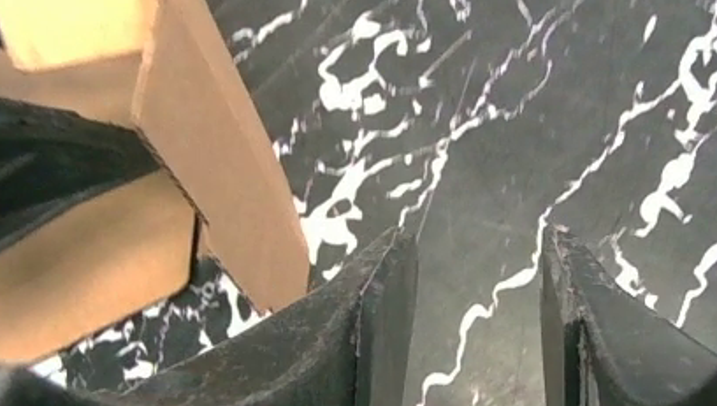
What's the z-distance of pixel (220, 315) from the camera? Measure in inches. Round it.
10 inches

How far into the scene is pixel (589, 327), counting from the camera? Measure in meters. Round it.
0.09 meters

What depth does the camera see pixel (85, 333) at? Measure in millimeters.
260 millimeters

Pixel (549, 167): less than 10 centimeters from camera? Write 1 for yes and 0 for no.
0

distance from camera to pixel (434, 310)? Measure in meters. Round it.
0.24 meters

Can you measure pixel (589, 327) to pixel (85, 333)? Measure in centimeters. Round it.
21 centimeters

